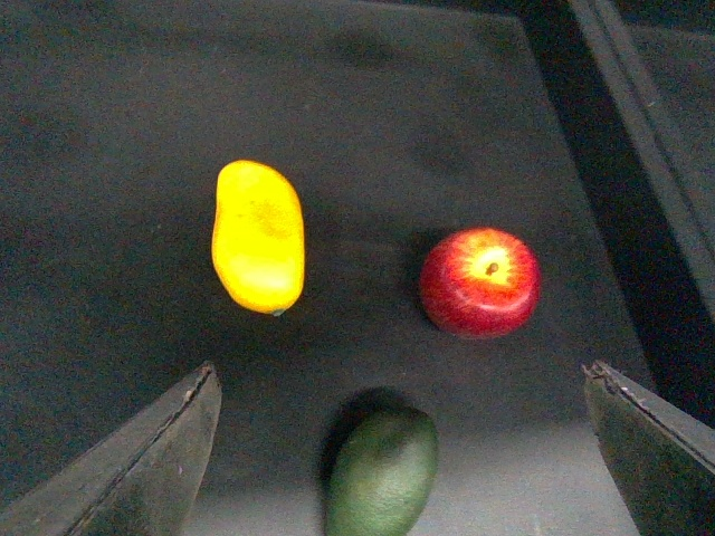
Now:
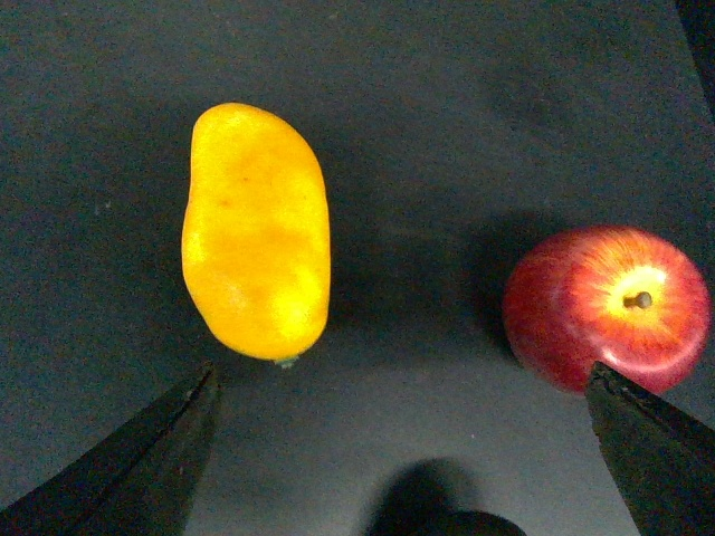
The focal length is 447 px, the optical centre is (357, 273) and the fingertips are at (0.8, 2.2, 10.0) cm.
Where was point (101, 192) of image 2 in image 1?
[154, 219]
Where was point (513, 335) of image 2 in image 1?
[423, 299]
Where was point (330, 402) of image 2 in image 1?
[307, 349]
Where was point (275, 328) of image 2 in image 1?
[270, 286]
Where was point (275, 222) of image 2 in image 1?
[269, 227]
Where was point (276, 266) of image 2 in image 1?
[269, 251]
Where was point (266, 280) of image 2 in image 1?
[263, 259]
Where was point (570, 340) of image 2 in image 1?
[450, 292]
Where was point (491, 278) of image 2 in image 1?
[415, 269]
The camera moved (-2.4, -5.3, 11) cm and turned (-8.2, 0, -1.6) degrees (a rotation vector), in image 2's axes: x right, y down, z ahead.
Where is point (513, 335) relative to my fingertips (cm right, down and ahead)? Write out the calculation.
In image 1: (423, 299)
Lens distortion: small
With the camera's turn undone = (423, 299) rotated by (8.2, 0, 1.6) degrees = (423, 237)
Parallax in y = 237 − 335 = -98 px
Pixels from centre = 237 − 273 = -36 px
Depth = (focal length × move down − pixels from centre × move ahead) / parallax = (447 × (-5.3) − (-36) × 11) / (-98) = (-2369.1 − (-396)) / (-98) = -1973.1 / (-98) = 20.1 cm
Right of the camera = (x − centre x) × depth / focal length = (513 − 357) × 20.1 / 447 = 7.0 cm
Down from the camera = (y − centre y) × depth / focal length = (335 − 273) × 20.1 / 447 = 2.8 cm
Offset = (right, down, depth) − fingertips = (7.0, 2.8, 20.1) − (0.8, 2.2, 10.0) = (6.2, 0.6, 10.1) cm
Would the fingertips close on that exact spot? no
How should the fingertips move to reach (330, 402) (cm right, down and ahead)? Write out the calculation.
In image 1: (307, 349)
Lens distortion: small
With the camera's turn undone = (307, 349) rotated by (8.2, 0, 1.6) degrees = (306, 283)
Parallax in y = 283 − 402 = -119 px
Pixels from centre = 283 − 273 = 10 px
Depth = (focal length × move down − pixels from centre × move ahead) / parallax = (447 × (-5.3) − 10 × 11) / (-119) = (-2369.1 − 110) / (-119) = -2479.1 / (-119) = 20.8 cm
Right of the camera = (x − centre x) × depth / focal length = (330 − 357) × 20.8 / 447 = -1.3 cm
Down from the camera = (y − centre y) × depth / focal length = (402 − 273) × 20.8 / 447 = 6.0 cm
Offset = (right, down, depth) − fingertips = (-1.3, 6.0, 20.8) − (0.8, 2.2, 10.0) = (-2.1, 3.8, 10.8) cm
Would the fingertips close on that exact spot? no
